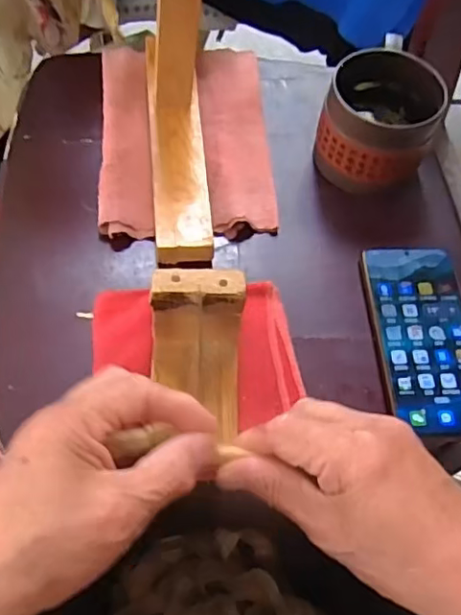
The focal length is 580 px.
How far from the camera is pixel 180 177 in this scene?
50.2cm

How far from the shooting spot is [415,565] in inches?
9.36

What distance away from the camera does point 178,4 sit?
1.510ft

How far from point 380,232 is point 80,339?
269mm

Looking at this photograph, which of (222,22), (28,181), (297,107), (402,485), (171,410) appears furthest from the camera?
(222,22)

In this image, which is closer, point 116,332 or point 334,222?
point 116,332

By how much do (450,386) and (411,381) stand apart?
0.03 meters

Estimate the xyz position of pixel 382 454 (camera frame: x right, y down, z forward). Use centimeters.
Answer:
(6.7, 6.5, 25.3)

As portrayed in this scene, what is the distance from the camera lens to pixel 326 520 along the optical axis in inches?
10.28

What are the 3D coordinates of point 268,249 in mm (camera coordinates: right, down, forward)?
(32, -47, 497)

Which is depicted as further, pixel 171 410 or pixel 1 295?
pixel 1 295

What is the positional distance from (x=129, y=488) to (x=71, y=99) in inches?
16.98

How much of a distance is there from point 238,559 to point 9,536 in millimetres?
483

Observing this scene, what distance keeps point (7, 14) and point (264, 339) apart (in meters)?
0.52

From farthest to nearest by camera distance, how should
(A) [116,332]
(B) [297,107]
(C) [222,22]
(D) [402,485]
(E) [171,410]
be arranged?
1. (C) [222,22]
2. (B) [297,107]
3. (A) [116,332]
4. (E) [171,410]
5. (D) [402,485]

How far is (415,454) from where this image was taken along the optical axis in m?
0.26

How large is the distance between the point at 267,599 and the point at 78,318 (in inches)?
16.11

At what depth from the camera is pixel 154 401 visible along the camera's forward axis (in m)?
0.27

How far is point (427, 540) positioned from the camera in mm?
239

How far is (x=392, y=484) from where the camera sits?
24.7 centimetres

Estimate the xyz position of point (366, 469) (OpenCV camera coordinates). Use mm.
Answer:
(59, 71, 250)

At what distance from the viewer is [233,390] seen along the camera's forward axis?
1.317ft

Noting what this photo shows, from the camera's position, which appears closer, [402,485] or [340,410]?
[402,485]
